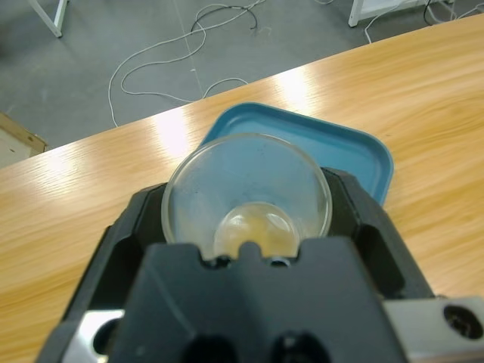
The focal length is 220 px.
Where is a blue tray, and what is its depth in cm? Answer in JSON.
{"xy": [336, 147], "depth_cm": 21.1}
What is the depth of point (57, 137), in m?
1.427
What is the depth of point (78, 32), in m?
1.916
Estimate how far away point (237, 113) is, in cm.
23.8
